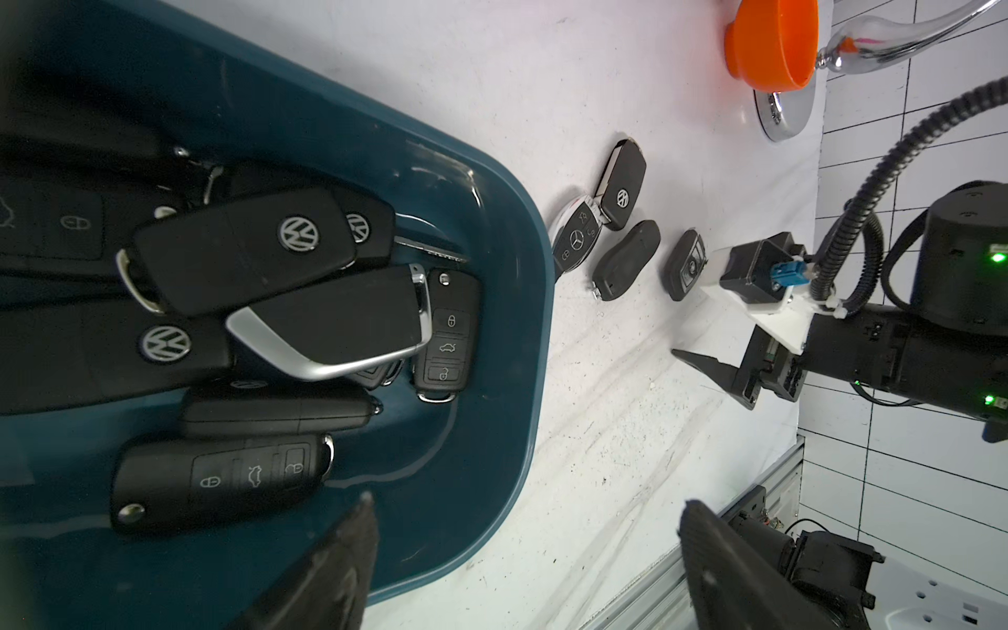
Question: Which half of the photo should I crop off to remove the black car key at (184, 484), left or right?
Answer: left

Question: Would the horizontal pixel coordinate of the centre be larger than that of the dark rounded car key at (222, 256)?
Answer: yes

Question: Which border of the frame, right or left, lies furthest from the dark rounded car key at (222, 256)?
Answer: right

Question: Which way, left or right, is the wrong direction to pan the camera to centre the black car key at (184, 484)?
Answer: right

